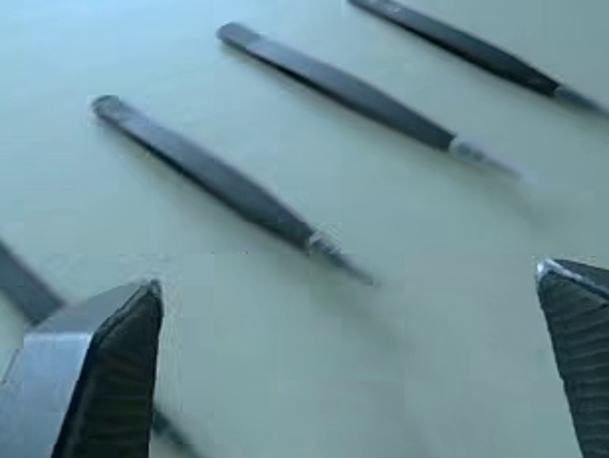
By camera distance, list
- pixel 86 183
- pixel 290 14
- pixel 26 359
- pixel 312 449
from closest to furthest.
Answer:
1. pixel 26 359
2. pixel 312 449
3. pixel 86 183
4. pixel 290 14

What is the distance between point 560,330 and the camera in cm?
9.6

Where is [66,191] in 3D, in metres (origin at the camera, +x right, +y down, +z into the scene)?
(-0.064, -0.010, 0.207)

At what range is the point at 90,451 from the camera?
0.215 ft

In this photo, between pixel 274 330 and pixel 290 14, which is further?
pixel 290 14

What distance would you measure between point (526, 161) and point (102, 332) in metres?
0.149

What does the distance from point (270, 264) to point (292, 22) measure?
107 mm

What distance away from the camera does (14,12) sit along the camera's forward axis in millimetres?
278

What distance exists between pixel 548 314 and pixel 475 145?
0.372 feet

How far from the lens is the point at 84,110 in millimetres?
232

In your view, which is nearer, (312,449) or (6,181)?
(312,449)

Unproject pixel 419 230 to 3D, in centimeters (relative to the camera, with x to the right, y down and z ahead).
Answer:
(2.7, 0.0, 18.6)

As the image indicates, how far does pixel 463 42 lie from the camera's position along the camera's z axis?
234 millimetres

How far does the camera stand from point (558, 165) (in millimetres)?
198

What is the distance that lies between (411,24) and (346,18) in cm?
2.3

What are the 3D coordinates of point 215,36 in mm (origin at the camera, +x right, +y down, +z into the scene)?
(-29, -63, 255)

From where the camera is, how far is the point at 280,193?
0.654 feet

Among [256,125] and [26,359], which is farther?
[256,125]

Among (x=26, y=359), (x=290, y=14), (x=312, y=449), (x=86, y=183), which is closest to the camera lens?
(x=26, y=359)

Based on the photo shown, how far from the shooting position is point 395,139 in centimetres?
21.0

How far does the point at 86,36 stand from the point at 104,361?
0.213 m

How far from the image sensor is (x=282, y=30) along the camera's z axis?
254 millimetres

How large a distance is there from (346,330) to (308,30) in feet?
0.397
